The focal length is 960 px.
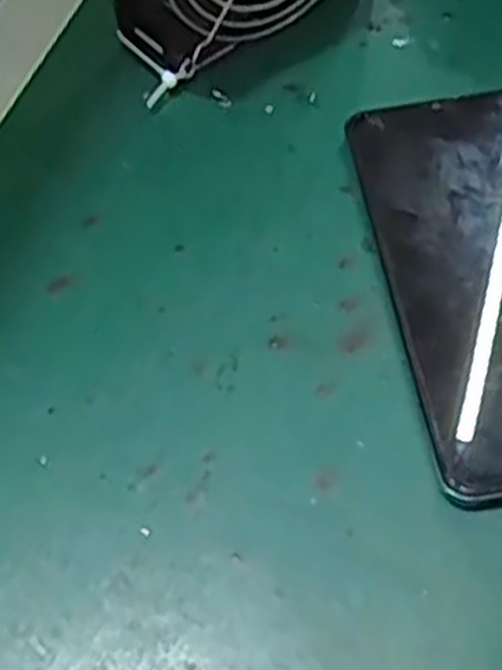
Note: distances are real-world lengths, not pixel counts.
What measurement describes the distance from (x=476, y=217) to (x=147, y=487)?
0.478 ft

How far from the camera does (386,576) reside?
0.921 ft

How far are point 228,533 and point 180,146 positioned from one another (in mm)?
164

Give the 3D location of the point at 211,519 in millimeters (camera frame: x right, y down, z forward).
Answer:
(-12, 54, 292)

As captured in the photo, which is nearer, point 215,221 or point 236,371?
point 236,371

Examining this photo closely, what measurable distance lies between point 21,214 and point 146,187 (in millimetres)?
49

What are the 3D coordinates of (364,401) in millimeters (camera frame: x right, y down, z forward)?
(36, 21, 306)

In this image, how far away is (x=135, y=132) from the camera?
1.264 ft

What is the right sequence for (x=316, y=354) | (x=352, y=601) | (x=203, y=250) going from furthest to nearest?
(x=203, y=250)
(x=316, y=354)
(x=352, y=601)

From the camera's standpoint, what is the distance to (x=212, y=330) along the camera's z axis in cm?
33.1

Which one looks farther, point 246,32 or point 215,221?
point 246,32

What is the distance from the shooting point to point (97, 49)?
1.353ft

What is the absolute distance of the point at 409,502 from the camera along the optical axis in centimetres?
29.0

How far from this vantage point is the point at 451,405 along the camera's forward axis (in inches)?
11.70

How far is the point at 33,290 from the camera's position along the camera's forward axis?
1.142ft

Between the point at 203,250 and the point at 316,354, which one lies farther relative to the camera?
the point at 203,250

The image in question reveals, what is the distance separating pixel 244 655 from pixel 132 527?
1.97 inches

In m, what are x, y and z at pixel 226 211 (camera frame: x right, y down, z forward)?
(-0.009, -0.047, 0.362)

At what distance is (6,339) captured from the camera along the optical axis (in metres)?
0.336

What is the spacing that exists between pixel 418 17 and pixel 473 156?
96 millimetres

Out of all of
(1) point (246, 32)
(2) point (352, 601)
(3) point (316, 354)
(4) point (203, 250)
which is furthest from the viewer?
(1) point (246, 32)

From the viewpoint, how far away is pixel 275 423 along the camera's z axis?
12.10 inches

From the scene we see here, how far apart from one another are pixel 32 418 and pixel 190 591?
3.08 inches
